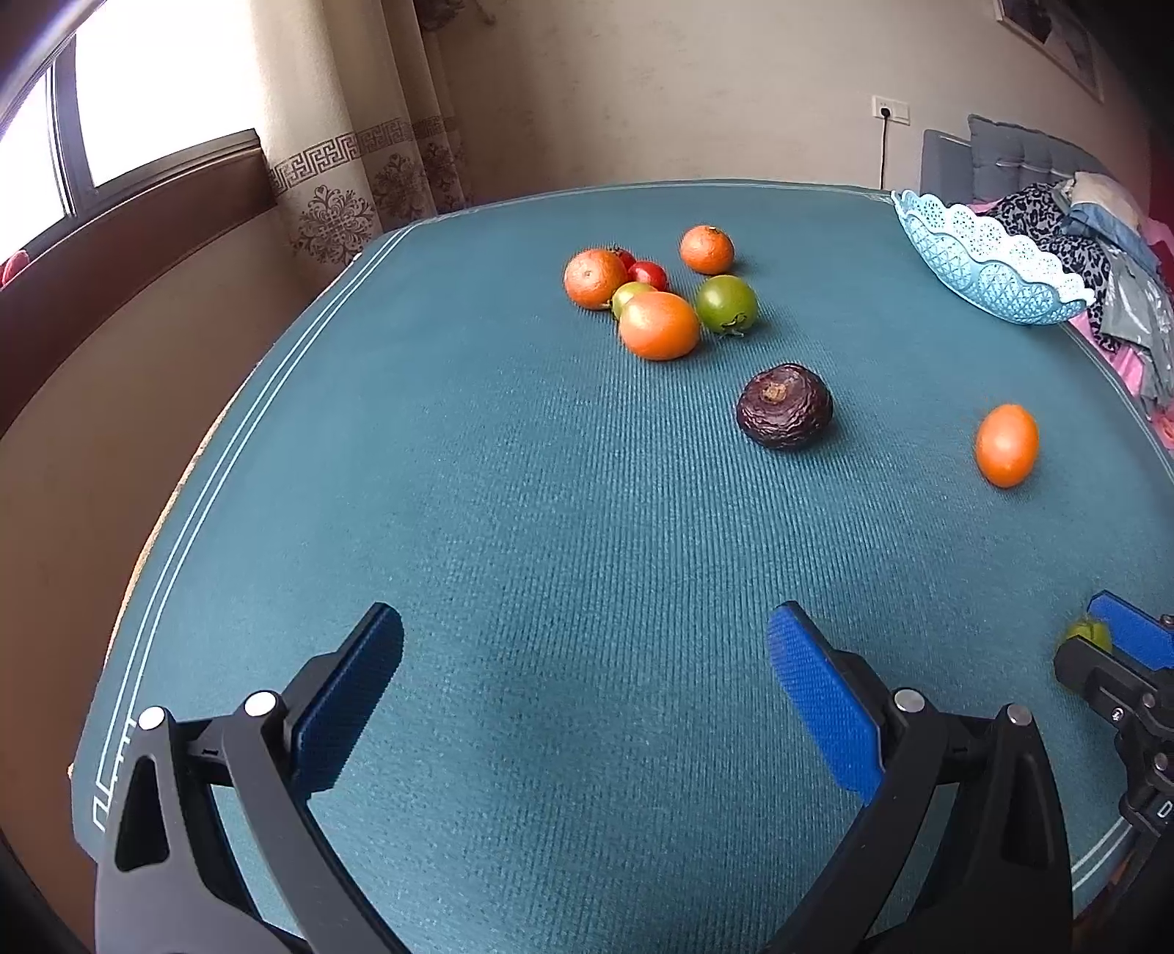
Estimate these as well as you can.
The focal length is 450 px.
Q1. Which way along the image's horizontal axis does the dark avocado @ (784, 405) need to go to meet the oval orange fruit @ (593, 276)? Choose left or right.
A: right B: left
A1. B

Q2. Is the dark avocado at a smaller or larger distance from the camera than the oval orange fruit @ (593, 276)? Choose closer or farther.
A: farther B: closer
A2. B

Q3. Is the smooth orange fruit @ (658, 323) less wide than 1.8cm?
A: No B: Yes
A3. A

